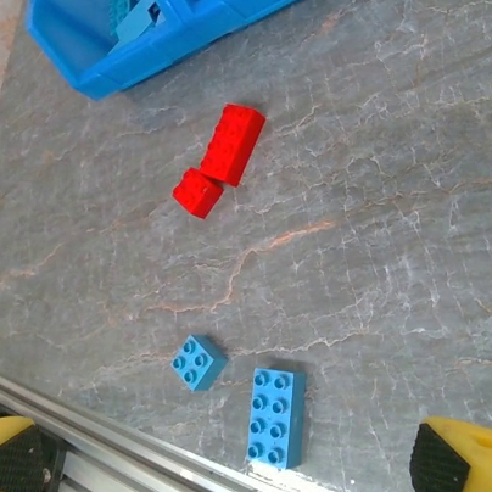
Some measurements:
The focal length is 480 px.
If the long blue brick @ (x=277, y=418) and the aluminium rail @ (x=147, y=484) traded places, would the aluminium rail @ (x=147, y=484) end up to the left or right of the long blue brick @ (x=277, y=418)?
Right
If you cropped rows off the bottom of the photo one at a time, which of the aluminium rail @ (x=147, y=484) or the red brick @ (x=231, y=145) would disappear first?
The aluminium rail
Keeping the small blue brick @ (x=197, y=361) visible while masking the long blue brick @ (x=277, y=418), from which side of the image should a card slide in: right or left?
Right
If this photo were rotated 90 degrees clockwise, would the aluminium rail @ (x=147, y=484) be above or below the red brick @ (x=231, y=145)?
Above
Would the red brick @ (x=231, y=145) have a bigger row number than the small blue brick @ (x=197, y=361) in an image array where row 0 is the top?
No
